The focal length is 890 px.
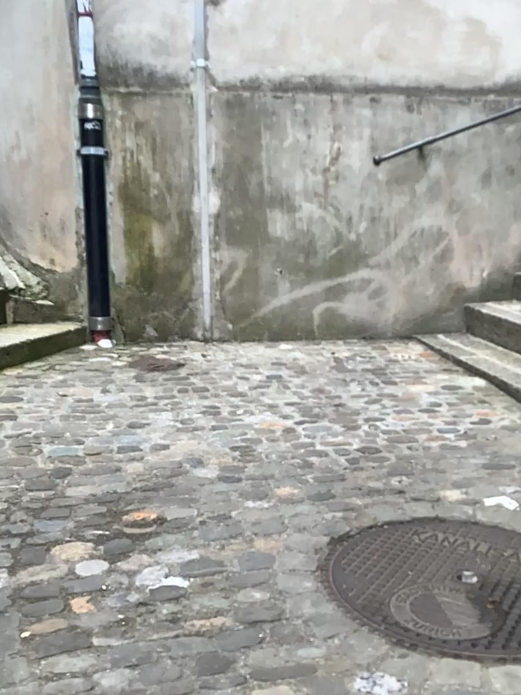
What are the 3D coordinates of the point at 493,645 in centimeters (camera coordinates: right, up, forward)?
(50, -64, 188)

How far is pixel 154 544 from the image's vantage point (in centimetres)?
237

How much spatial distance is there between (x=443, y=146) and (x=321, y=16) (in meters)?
0.94

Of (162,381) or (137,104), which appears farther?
(137,104)

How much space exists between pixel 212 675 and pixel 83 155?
3.30 metres

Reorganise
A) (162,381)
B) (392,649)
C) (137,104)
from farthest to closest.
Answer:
(137,104) → (162,381) → (392,649)

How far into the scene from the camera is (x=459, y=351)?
4325 mm

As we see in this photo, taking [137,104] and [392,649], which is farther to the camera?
[137,104]

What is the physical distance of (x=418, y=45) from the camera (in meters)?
4.78

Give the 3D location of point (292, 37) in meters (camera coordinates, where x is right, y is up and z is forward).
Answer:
(0.17, 1.62, 4.68)

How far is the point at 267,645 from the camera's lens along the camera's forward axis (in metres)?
1.89

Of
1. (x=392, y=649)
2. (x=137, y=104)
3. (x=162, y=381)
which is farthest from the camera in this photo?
(x=137, y=104)

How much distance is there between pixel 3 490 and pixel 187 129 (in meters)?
2.49

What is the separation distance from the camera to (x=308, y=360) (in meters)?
4.31

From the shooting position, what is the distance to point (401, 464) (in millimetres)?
2946

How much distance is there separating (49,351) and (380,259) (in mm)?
1833

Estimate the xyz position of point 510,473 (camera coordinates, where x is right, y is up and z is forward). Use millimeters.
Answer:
(822, -415, 2879)

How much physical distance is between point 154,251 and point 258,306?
2.03 ft

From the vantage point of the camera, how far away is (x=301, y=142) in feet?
15.5

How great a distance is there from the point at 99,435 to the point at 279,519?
3.07 feet

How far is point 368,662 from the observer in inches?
71.8

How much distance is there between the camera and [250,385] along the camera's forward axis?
385 cm
